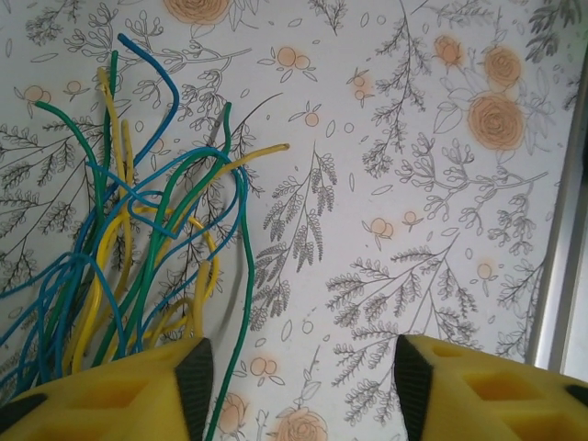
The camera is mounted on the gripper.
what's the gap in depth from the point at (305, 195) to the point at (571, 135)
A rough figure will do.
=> It's 32 mm farther away.
